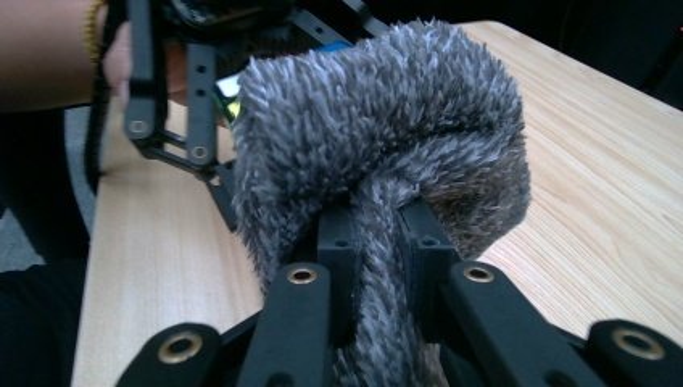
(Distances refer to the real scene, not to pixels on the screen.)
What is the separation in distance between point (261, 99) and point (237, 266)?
0.591 ft

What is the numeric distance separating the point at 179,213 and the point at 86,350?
104 millimetres

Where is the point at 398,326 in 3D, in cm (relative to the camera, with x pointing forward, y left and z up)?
(7.5, -1.2, -2.9)

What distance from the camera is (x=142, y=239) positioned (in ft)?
0.810

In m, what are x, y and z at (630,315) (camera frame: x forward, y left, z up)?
(0.217, -0.181, -0.076)

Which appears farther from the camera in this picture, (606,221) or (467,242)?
(606,221)

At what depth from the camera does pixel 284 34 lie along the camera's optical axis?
147 mm

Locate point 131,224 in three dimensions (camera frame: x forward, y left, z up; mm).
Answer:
(255, 153, -23)

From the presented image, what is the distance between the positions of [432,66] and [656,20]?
4.755 ft

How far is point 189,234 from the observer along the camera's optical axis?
251 mm

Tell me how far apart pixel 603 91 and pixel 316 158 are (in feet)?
1.611

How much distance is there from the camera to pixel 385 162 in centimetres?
8.7

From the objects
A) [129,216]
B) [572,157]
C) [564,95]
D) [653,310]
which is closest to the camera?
[653,310]

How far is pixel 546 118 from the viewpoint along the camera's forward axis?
0.378 meters

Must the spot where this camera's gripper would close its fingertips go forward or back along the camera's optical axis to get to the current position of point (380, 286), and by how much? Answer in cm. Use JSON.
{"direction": "back", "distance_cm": 3.5}

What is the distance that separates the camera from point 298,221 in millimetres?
82

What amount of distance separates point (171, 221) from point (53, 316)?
12.1 centimetres

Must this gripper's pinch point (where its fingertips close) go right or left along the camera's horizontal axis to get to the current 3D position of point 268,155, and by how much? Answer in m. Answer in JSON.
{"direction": "left", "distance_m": 0.024}

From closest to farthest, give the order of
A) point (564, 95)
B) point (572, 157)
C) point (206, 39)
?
1. point (206, 39)
2. point (572, 157)
3. point (564, 95)

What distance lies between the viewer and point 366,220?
8.4 cm

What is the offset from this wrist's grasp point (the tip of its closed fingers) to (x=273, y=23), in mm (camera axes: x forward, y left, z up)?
(32, 37, 77)

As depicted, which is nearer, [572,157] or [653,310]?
[653,310]

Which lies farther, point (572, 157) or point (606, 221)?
point (572, 157)

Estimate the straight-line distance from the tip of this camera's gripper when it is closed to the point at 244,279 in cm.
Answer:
14.4

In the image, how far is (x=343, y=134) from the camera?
0.078m

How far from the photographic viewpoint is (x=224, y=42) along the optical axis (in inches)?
5.42
